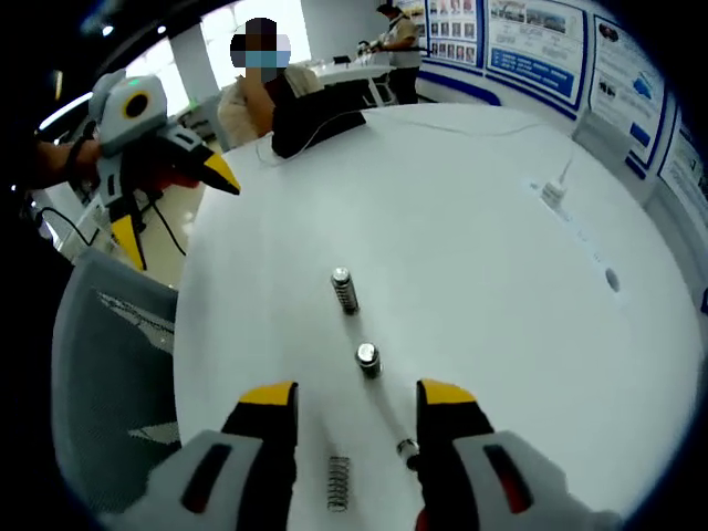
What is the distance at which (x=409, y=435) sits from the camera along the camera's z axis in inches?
5.84

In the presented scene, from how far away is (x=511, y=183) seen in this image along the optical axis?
12.08 inches

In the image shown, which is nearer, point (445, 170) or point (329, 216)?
point (329, 216)

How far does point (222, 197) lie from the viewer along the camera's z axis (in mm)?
370

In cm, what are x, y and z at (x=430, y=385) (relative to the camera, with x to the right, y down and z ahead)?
(3.4, 5.2, 9.7)

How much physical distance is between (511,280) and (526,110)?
239.5 centimetres

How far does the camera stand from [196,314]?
23.2cm

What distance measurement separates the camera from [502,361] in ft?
0.556

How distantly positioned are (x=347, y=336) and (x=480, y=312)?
0.128 m

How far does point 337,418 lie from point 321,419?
1.4 centimetres

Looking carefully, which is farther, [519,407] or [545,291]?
[545,291]

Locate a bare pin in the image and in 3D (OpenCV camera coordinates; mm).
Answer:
[406,448], at (36, 132, 137)

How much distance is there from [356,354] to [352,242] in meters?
0.152

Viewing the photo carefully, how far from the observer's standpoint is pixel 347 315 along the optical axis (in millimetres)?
215

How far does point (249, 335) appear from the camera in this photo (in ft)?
0.695

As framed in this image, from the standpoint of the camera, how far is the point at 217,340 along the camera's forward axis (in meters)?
0.211

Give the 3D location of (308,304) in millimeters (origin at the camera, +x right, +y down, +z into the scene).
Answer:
(-50, 30, 226)

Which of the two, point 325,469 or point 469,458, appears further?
point 325,469
